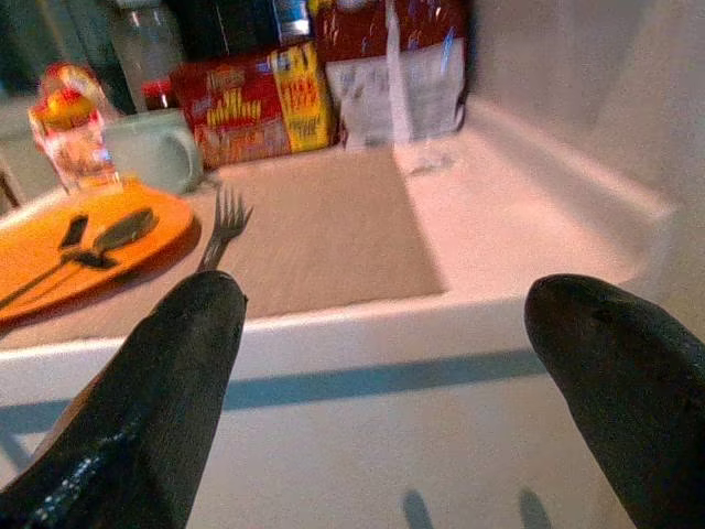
depth at the fork: 352 mm.
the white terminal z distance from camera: Can't see any white terminal.
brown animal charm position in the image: Brown animal charm not visible.
